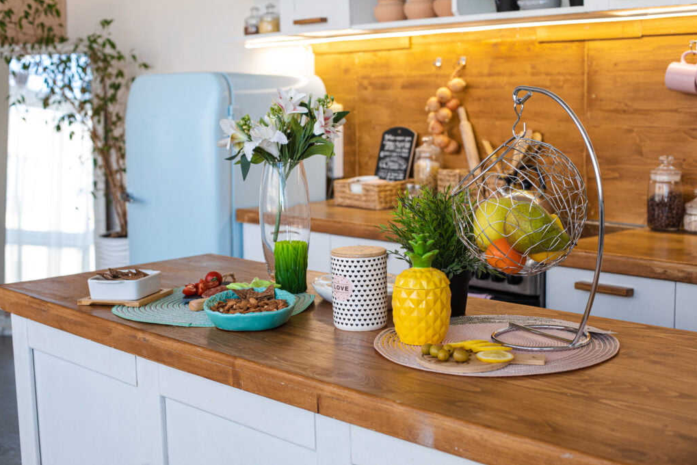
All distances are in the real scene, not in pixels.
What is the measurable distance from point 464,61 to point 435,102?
223mm

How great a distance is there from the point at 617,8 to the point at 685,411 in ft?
5.63

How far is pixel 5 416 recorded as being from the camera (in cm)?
328

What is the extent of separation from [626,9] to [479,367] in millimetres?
1651

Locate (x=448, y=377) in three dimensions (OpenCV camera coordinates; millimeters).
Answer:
(159, 231, 1157)

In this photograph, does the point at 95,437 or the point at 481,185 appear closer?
the point at 481,185

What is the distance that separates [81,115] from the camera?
4.39m

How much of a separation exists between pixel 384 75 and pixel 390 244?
116 cm

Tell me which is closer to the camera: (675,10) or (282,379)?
(282,379)

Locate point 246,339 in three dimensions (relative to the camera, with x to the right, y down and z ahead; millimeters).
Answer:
(-195, 205, 1388)

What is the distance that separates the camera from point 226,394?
1348mm

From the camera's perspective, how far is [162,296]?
1717 millimetres

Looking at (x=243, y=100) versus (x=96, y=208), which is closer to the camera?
(x=243, y=100)

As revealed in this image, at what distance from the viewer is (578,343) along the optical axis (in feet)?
4.25

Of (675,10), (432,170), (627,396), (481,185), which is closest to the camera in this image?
(627,396)

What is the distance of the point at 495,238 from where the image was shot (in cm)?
124

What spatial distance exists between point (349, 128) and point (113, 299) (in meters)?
2.23

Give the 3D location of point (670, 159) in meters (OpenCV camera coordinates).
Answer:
(1.14, -0.26, 2.57)

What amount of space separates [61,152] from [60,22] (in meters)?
0.84

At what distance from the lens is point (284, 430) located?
126cm

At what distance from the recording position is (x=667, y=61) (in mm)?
2649

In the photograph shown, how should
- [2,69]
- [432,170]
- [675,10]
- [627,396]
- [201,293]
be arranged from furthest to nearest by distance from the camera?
[2,69]
[432,170]
[675,10]
[201,293]
[627,396]

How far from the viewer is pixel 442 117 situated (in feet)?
10.8
